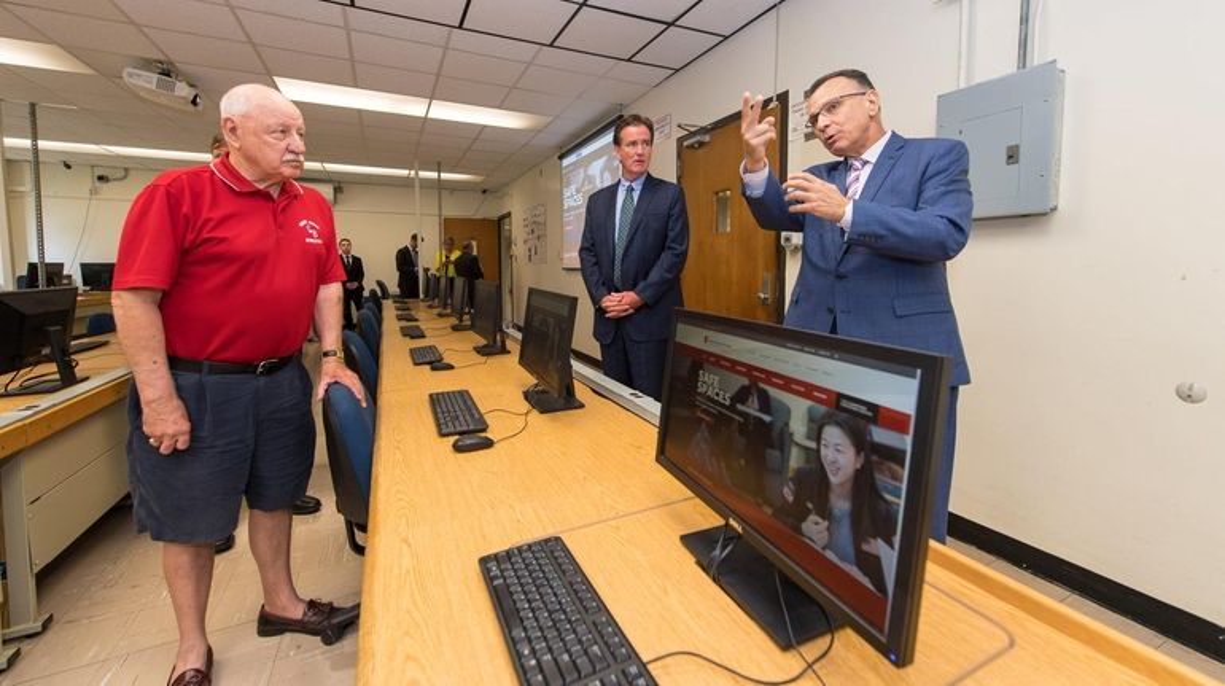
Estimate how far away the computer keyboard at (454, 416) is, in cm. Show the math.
Opposite edges: (431, 413), (483, 413)
Actual span ≈ 16.0 cm
Span in the image = 483 - 431 = 52 px
Focal length ≈ 530 px
Distance from the camera = focal length * actual span / span in the image = 530 * 16.0 / 52 = 163.1 cm
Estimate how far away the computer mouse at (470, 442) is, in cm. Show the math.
Opposite edges: (451, 446), (495, 440)
Actual span ≈ 11.6 cm
Span in the image = sqrt((495 - 451)^2 + (446 - 440)^2) = 44 px
Distance from the camera = focal length * actual span / span in the image = 530 * 11.6 / 44 = 139.7 cm
